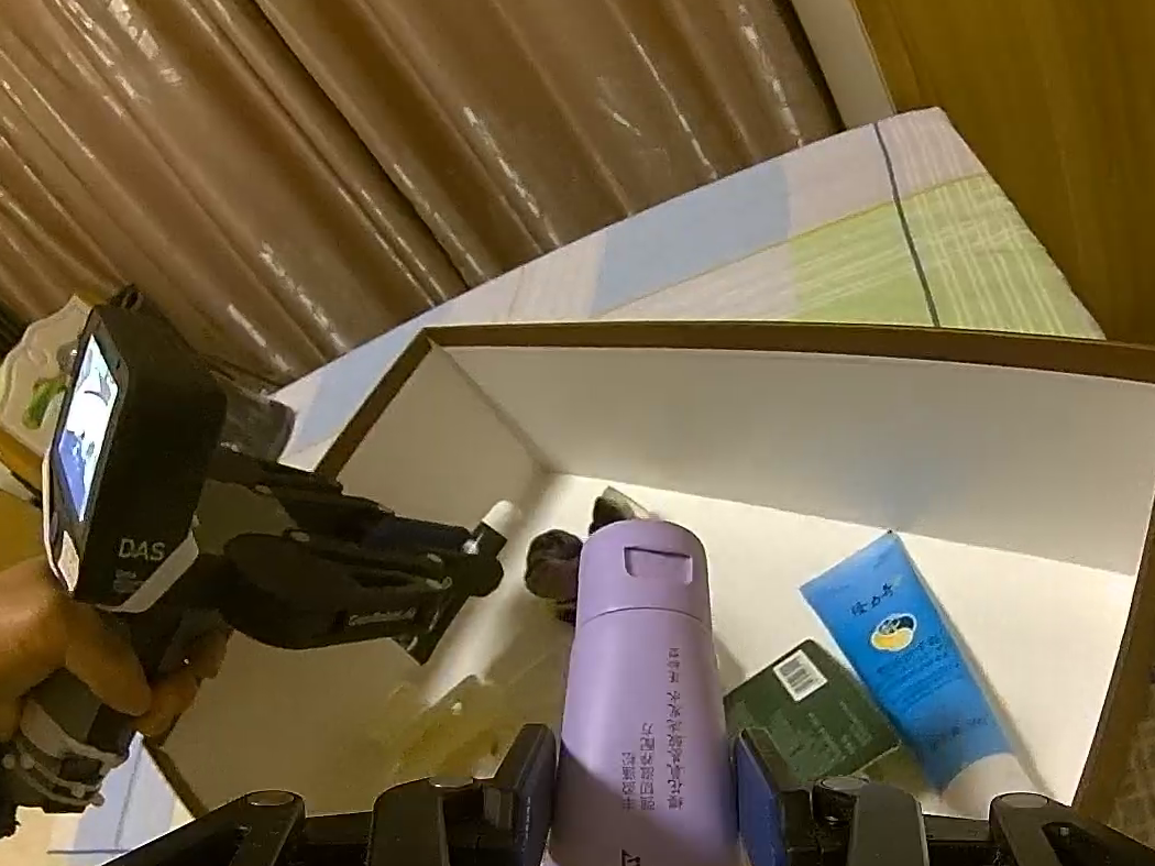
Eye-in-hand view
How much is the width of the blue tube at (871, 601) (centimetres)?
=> 3.6
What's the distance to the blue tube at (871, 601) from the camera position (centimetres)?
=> 31.2
